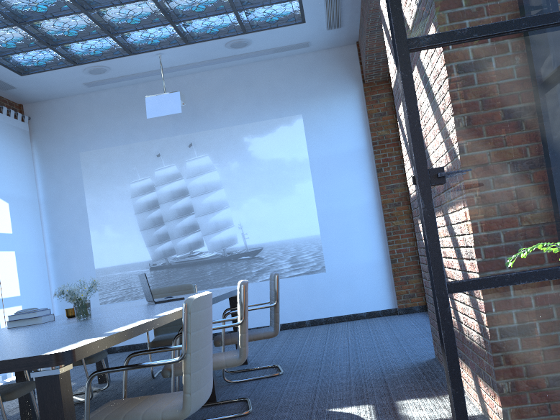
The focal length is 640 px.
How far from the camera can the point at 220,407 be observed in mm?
4749

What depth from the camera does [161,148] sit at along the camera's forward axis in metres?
9.66

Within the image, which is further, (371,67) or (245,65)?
(245,65)

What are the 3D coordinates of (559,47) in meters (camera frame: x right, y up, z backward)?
(0.93, 0.54, -2.15)

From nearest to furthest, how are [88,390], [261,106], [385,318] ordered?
1. [88,390]
2. [385,318]
3. [261,106]

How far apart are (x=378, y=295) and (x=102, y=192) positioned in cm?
442

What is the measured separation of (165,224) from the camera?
31.4 feet

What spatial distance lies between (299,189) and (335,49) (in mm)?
2132

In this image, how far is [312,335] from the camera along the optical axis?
821 centimetres

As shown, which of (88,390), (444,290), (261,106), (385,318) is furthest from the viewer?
(261,106)

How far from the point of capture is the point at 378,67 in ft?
29.2

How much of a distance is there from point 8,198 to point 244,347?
19.0 feet

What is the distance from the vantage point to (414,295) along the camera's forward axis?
29.7ft

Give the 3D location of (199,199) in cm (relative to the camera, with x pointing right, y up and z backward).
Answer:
(-120, 16, -956)

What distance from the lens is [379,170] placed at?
9.21m

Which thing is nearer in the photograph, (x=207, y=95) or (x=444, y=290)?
(x=444, y=290)

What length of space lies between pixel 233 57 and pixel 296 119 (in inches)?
50.0

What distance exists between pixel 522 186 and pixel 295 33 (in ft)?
22.7

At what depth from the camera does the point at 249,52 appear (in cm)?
909

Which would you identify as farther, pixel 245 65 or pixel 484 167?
pixel 245 65

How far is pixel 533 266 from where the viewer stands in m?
2.11

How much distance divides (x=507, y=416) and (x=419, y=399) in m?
2.12

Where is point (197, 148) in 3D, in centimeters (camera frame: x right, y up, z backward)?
(-124, 92, -960)
